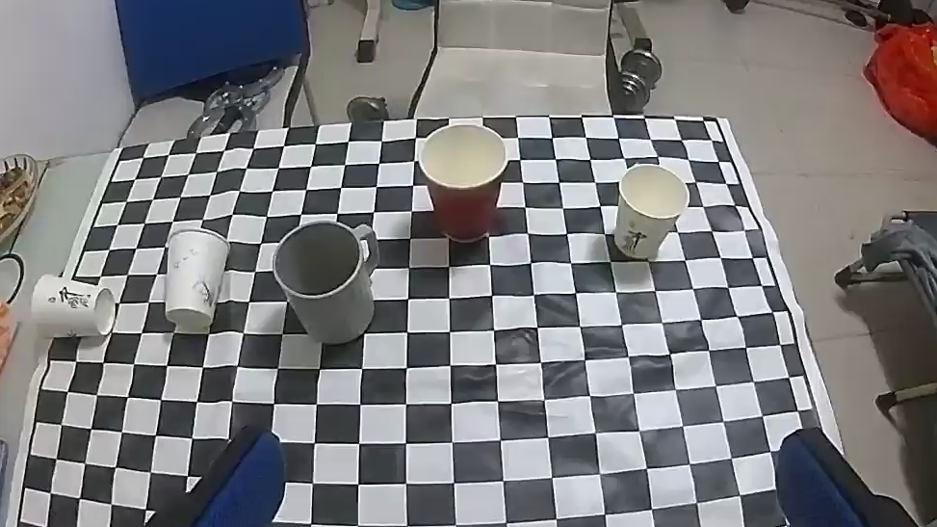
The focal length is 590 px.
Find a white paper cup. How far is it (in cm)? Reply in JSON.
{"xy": [654, 197], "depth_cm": 61.3}
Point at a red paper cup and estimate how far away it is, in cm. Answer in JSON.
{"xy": [466, 154], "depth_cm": 59.5}
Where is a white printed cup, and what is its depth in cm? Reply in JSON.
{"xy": [65, 306], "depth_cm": 50.6}
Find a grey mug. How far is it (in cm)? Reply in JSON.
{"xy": [322, 263], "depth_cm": 55.9}
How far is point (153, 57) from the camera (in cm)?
115.4
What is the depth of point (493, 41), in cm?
135.4
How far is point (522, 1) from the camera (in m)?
1.28
